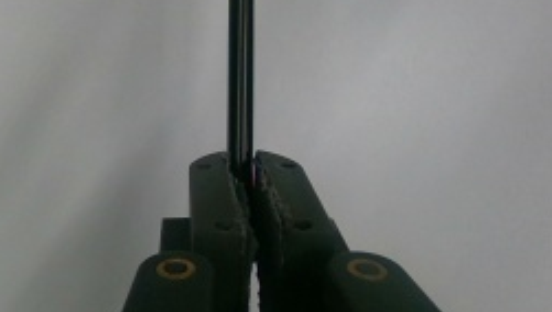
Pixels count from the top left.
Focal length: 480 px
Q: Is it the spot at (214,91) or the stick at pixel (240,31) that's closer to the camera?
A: The stick at pixel (240,31).
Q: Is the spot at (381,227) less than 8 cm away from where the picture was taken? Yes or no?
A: No.
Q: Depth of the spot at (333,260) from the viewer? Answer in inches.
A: Approximately 2.9 in.
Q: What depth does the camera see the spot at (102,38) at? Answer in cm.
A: Approximately 15.2 cm.
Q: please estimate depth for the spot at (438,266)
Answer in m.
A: Approximately 0.166 m.
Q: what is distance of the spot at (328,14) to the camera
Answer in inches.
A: Approximately 6.6 in.
